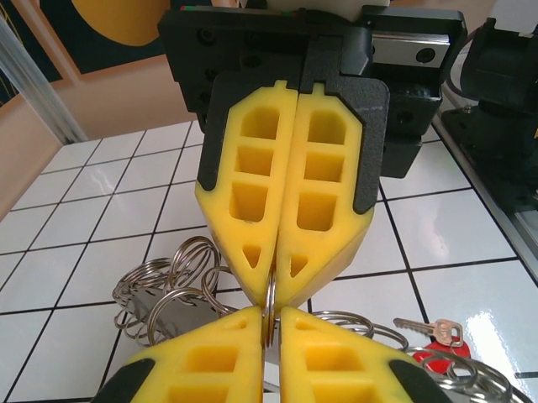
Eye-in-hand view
Q1. Sideways bump of the red key @ 440,365 with the gripper: trailing edge is right or left, camera view?
A1. left

Q2. If a spotlight crossed the photo starting at the right edge, would it light the red key @ 440,365 before or after lighting the centre?
A2. before

